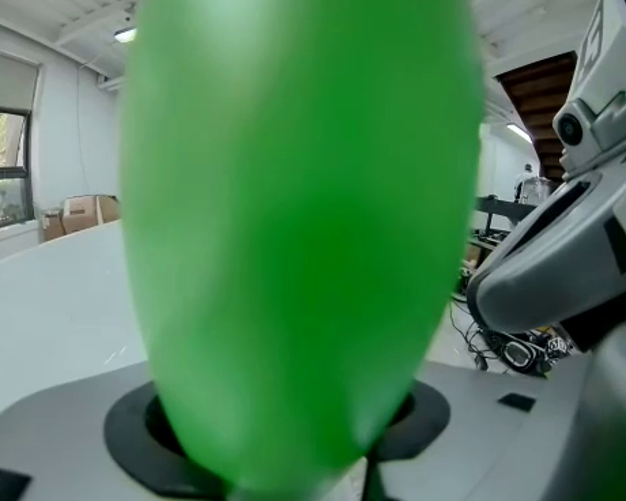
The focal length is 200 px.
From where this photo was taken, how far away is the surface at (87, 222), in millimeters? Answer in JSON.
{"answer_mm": 1294}

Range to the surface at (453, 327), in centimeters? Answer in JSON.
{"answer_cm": 117.9}

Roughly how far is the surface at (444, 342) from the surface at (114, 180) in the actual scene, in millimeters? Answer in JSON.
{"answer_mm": 4560}

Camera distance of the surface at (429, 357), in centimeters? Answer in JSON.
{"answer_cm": 94.4}

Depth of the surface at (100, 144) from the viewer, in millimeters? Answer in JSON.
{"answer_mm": 1937}

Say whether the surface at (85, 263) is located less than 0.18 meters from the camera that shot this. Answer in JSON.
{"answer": false}

